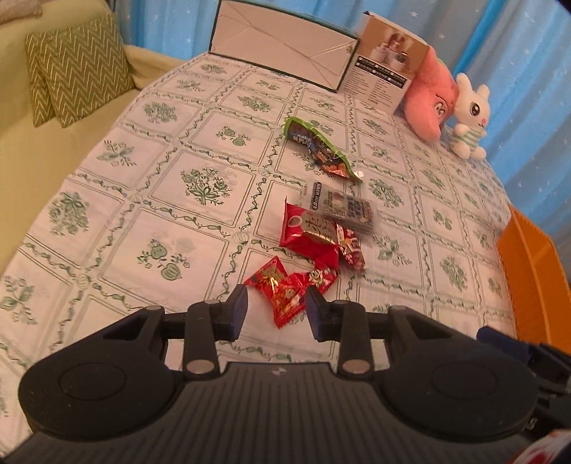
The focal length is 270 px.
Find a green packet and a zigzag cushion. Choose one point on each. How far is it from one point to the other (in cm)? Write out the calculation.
Green packet: pixel (300, 131), depth ~ 29.4 cm
Zigzag cushion: pixel (84, 66), depth ~ 62.7 cm
Gap in the image plane ~ 84.7 cm
Depth gap = 62.7 - 29.4 = 33.3 cm
Distance = sqrt(gap in the image plane**2 + depth gap**2) = sqrt(84.7**2 + 33.3**2) = 91.0 cm
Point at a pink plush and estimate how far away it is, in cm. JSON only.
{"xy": [431, 97], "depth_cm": 44.6}
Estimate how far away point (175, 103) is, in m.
0.31
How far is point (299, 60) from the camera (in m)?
0.43
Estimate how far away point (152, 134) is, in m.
0.26
